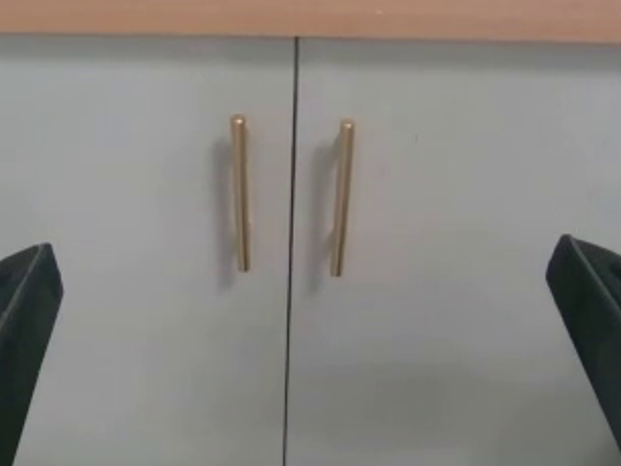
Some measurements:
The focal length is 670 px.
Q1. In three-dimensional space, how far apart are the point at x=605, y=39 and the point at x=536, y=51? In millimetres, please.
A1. 42 mm

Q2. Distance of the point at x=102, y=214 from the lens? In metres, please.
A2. 0.546 m

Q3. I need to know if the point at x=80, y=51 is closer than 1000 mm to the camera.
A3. yes

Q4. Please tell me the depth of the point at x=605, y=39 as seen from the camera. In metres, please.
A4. 0.450 m

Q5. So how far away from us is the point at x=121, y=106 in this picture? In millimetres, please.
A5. 487 mm

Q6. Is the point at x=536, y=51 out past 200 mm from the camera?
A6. yes

